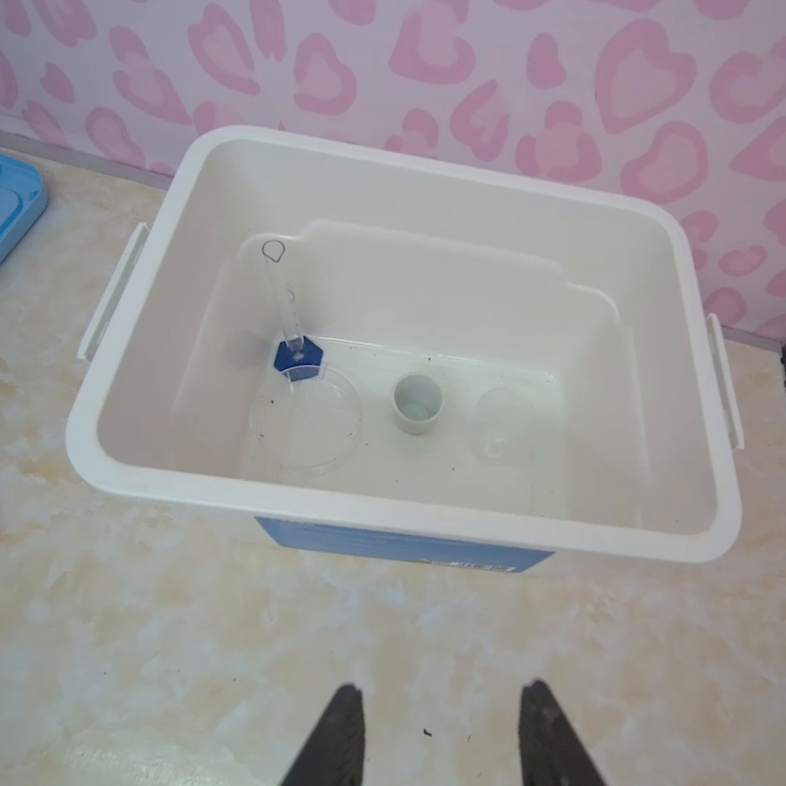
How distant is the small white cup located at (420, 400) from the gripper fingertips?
around 32.7 cm
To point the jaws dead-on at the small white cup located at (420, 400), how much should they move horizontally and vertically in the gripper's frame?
left: 1.0 cm, down: 7.5 cm
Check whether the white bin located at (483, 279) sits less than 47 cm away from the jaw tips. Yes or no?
yes
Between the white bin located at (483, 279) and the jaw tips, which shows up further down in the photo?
the jaw tips
